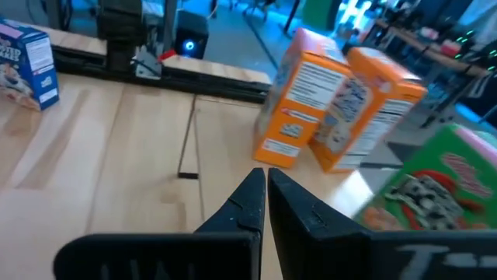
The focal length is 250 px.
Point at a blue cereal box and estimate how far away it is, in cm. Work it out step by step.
Position in the image: (28, 75)
Edge pixels: (29, 26), (29, 107)
Span in the image = 107 − 26 = 81 px
Real span ≈ 12.7 cm
Depth = focal length × real span ÷ span in the image = 250 × 12.7 ÷ 81 = 39.2 cm
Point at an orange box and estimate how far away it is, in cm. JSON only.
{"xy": [314, 73], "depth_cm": 20.1}
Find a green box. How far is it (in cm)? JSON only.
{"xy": [437, 197], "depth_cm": 17.2}
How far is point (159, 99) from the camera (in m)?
0.538
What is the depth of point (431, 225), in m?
0.172
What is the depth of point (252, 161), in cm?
26.5
